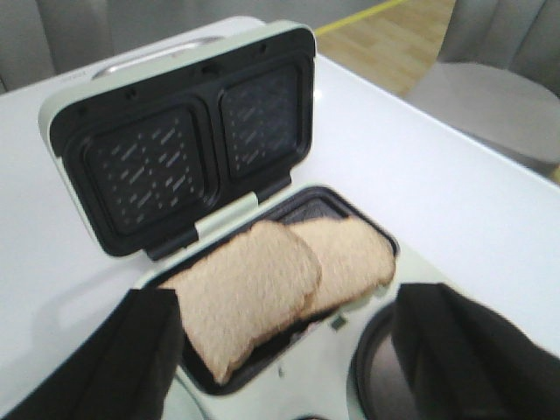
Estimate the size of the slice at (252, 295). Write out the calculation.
Real span ≈ 12.9 cm
Endpoints: (188, 336), (314, 256)
Span in pixels = √((314 - 188)² + (336 - 256)²) = 149 px
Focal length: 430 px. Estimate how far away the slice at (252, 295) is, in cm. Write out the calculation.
Depth = focal length · real span / span in pixels = 430 · 12.9 / 149 = 37.2 cm
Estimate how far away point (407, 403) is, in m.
0.353
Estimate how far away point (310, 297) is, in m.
0.377
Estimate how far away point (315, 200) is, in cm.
49.6
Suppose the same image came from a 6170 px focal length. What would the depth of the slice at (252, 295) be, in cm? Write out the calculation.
Depth = focal length · real span / span in pixels = 6170 · 12.9 / 149 = 534.2 cm
